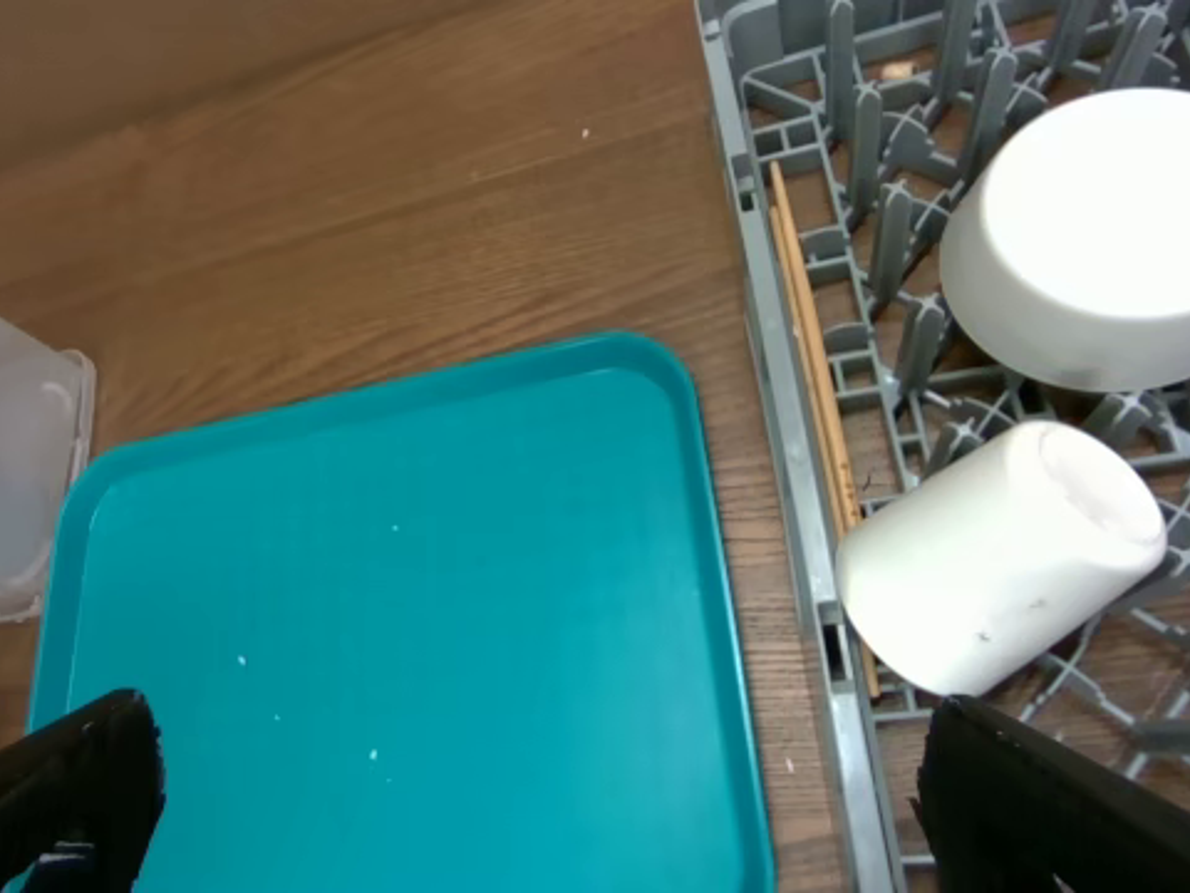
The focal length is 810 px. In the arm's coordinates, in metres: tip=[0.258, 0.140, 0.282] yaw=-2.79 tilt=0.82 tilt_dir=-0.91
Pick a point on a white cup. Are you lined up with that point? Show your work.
White cup: at (1005, 549)
Spot straight below the gripper: (739, 733)
Error right in the image ≈ 0.092 m
Error up in the image ≈ 0.056 m
Image right, in the arm's axes = (cos(yaw), sin(yaw)) = (cos(-2.79), sin(-2.79)) = (-0.939, -0.344)
Image up, in the arm's axes = (-sin(yaw), cos(yaw)) = (0.344, -0.939)
Move = error right · image right + error up · image up = 0.092 · (-0.939, -0.344) + 0.056 · (0.344, -0.939) = (-0.067, -0.084) m
New position = tip + move = (0.258, 0.140) + (-0.067, -0.084) = (0.191, 0.056) m
Distance to move = √((-0.067)² + (-0.084)²) = 0.107 m
Lined up (within 0.02 m)? 0.107 ≥ 0.02, so no
